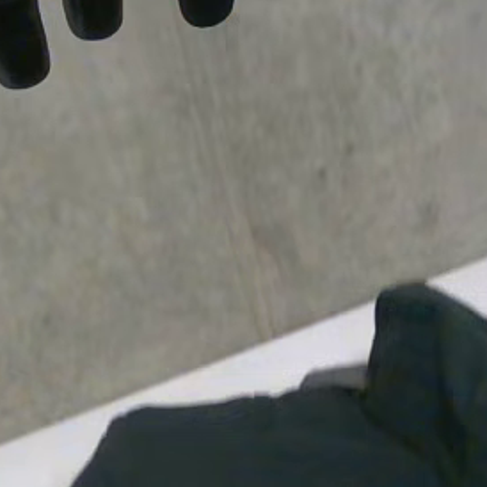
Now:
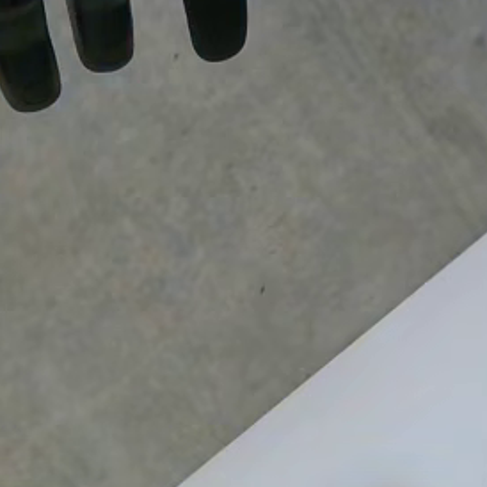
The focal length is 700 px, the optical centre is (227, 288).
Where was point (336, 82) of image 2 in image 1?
[185, 158]
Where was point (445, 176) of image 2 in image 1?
[251, 279]
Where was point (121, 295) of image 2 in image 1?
out of view
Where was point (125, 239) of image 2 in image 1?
out of view
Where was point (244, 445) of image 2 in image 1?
out of view
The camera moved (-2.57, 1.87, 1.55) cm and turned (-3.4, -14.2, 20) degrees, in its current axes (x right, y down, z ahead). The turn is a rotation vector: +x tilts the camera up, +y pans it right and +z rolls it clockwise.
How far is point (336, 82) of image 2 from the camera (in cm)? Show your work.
In image 1: (185, 158)
Lens distortion: small
With the camera's turn undone = (185, 158) rotated by (3.4, 14.2, -20) degrees = (306, 106)
Shift in x = 306 − 336 = -30 px
Pixels from centre = 306 − 227 = 79 px
Depth = (focal length × move right − pixels from centre × move ahead) / shift = (700 × (-2.57) − 79 × 1.55) / (-30) = (-1799 − 122.45) / (-30) = -1921.45 / (-30) = 64.0 cm
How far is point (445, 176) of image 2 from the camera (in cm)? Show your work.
In image 1: (251, 279)
Lens distortion: small
With the camera's turn undone = (251, 279) rotated by (3.4, 14.2, -20) degrees = (414, 198)
Shift in x = 414 − 445 = -31 px
Pixels from centre = 414 − 227 = 187 px
Depth = (focal length × move right − pixels from centre × move ahead) / shift = (700 × (-2.57) − 187 × 1.55) / (-31) = (-1799 − 289.85) / (-31) = -2088.85 / (-31) = 67.4 cm
